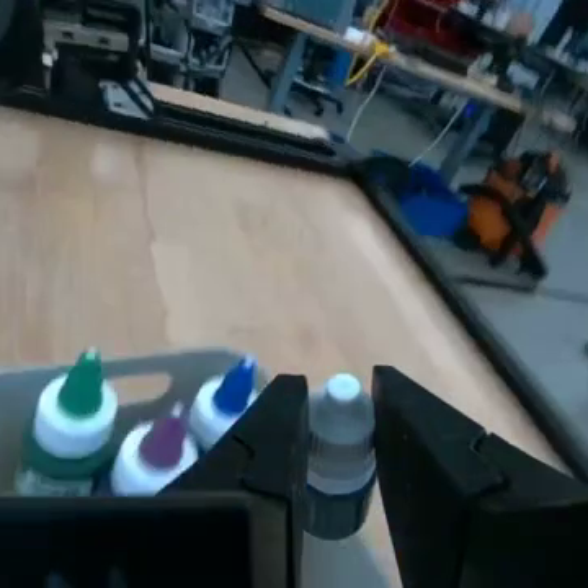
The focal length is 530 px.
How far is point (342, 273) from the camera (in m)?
0.53
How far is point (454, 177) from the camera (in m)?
3.21
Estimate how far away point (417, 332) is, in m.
0.50
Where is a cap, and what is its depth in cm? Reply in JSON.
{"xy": [231, 394], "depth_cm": 20.9}
